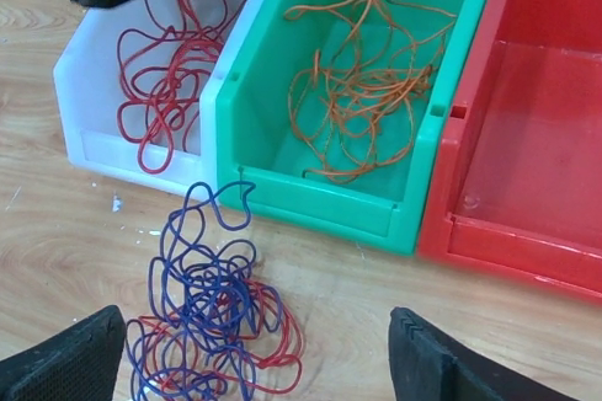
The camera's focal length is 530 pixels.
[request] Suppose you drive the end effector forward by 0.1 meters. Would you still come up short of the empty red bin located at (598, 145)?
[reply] Yep.
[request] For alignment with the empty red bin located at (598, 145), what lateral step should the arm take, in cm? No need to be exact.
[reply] That's 19 centimeters to the right.
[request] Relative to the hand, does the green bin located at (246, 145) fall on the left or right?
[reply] The answer is left.
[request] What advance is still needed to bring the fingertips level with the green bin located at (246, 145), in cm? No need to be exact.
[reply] Approx. 17 centimeters.
